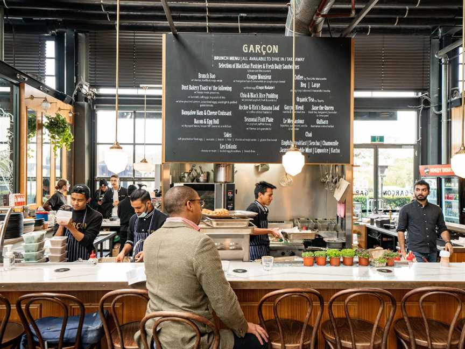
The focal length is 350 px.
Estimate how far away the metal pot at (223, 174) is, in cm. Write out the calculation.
Opposite edges: (213, 172), (234, 172)
True span ≈ 32.7 cm
Span in the image = 234 - 213 = 21 px
Distance from the camera = focal length * true span / span in the image = 350 * 32.7 / 21 = 545.0 cm
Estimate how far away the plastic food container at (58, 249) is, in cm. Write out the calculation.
Opposite edges: (49, 252), (66, 249)
True span ≈ 14.7 cm
Span in the image = sqrt((66 - 49)^2 + (252 - 249)^2) = 17 px
Distance from the camera = focal length * true span / span in the image = 350 * 14.7 / 17 = 302.6 cm
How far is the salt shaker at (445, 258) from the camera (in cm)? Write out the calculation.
Opposite edges: (444, 250), (444, 265)
True span ≈ 12.5 cm
Span in the image = 265 - 250 = 15 px
Distance from the camera = focal length * true span / span in the image = 350 * 12.5 / 15 = 291.7 cm
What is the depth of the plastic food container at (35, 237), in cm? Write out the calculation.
Opposite edges: (22, 238), (46, 232)
True span ≈ 20.1 cm
Span in the image = sqrt((46 - 22)^2 + (238 - 232)^2) = 25 px
Distance from the camera = focal length * true span / span in the image = 350 * 20.1 / 25 = 281.4 cm
